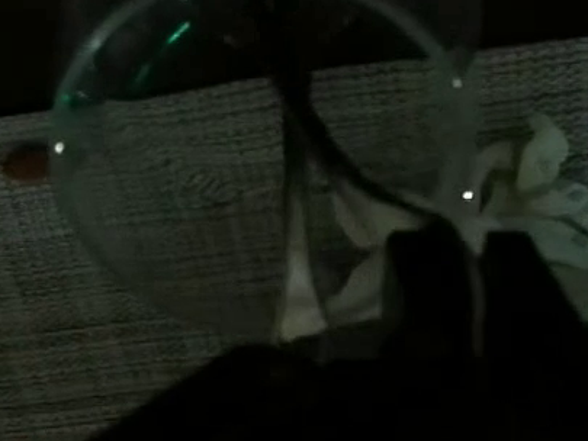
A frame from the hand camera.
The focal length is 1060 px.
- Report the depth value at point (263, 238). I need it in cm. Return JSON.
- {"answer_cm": 30.6}
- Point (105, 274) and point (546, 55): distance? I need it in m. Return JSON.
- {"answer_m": 0.142}
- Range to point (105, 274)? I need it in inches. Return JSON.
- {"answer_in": 12.6}
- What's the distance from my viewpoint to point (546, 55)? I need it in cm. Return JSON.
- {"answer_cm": 28.0}
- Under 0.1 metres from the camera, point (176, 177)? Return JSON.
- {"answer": false}
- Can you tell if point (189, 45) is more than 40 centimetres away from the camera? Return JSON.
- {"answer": false}
